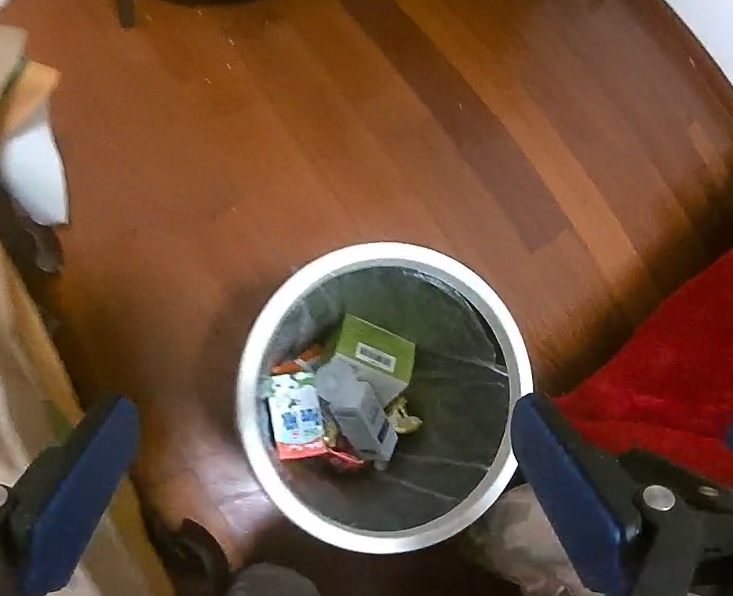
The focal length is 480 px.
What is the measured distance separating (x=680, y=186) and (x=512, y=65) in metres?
0.485

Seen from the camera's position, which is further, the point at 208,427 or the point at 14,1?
the point at 14,1

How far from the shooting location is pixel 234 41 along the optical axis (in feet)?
2.333

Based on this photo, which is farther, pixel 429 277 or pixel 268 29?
pixel 268 29

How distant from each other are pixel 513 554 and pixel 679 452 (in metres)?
0.169

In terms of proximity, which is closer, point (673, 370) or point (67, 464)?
point (67, 464)

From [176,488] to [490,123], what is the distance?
0.757 meters

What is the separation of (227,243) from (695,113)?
1.261 metres

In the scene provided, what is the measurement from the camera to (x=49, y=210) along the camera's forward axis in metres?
0.476

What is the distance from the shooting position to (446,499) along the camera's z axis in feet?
1.252

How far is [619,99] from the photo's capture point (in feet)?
3.070

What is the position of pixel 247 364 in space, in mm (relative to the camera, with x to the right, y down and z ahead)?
(-82, 47, 328)

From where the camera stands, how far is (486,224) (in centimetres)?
74.0

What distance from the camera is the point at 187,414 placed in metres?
0.557

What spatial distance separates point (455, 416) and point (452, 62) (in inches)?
25.76

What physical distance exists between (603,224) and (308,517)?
748mm

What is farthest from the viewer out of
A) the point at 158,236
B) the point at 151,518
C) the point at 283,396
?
the point at 158,236

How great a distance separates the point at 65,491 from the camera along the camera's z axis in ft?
0.236

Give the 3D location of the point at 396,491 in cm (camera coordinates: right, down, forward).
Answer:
(3.2, 18.8, 44.2)

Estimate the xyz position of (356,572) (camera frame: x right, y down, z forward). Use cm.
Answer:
(-0.5, 35.8, 55.9)

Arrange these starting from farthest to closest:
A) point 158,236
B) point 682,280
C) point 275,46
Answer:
point 682,280, point 275,46, point 158,236

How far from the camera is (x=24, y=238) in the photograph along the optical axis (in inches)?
19.43

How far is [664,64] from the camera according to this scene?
106.3cm
